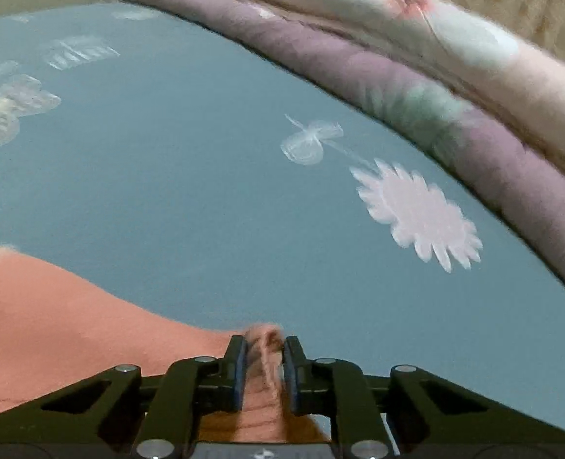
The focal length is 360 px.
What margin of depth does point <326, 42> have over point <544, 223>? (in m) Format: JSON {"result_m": 0.164}
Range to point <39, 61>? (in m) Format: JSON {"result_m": 0.416}
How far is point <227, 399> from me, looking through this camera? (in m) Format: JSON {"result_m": 0.080}
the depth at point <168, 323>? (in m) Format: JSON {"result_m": 0.158}
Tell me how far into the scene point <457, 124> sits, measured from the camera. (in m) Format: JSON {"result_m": 0.412}
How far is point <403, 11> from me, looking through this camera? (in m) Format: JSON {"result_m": 0.423}
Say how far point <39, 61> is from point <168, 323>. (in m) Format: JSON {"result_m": 0.498}
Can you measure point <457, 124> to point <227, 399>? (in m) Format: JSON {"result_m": 0.442}
